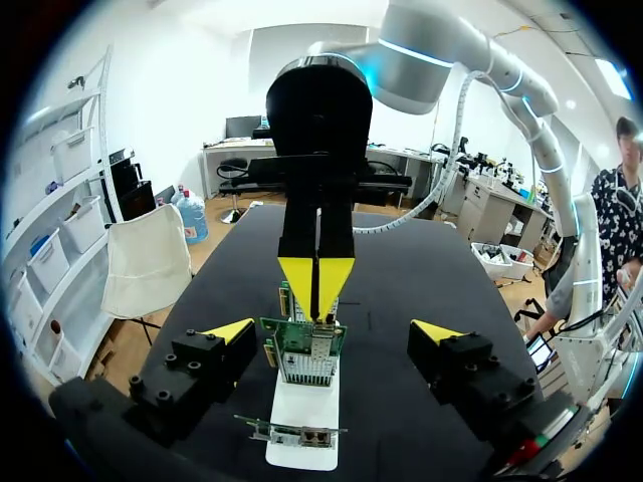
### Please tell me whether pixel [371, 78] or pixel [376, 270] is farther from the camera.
Pixel [376, 270]

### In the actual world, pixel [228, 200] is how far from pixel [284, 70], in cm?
Around 281.7 cm

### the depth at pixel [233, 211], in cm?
Around 217.3 cm

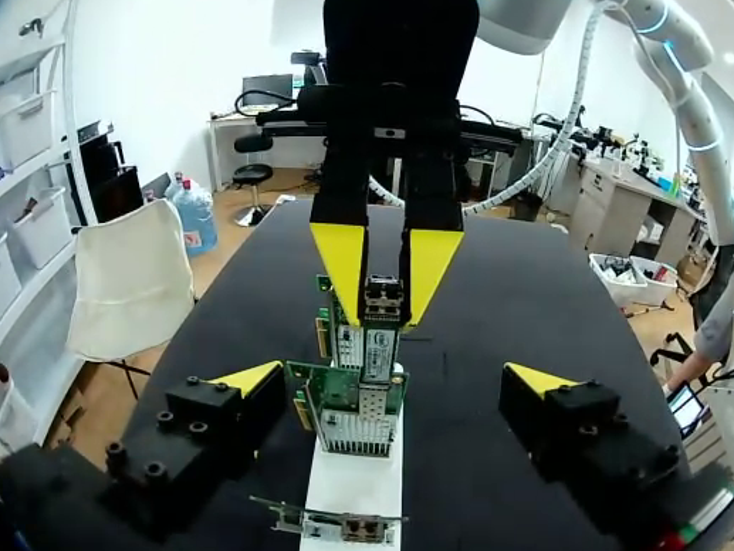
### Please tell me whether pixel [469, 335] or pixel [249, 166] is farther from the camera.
Pixel [249, 166]

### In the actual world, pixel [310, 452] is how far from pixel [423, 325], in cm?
Around 21.1 cm

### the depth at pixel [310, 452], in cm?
Around 24.1 cm

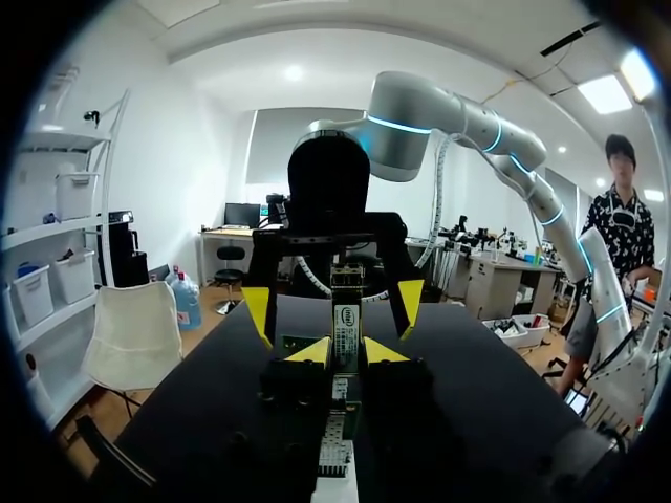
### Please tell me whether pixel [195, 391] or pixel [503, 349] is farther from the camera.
Pixel [503, 349]

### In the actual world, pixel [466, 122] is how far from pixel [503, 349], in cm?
Around 47.8 cm

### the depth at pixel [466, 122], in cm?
Around 26.4 cm

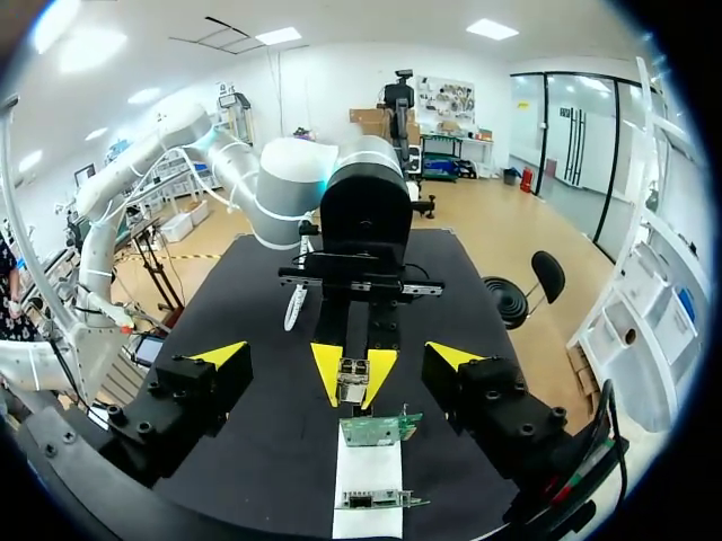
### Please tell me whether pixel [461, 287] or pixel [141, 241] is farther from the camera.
Pixel [141, 241]

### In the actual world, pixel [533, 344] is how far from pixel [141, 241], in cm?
Around 252.7 cm

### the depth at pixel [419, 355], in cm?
Around 34.6 cm

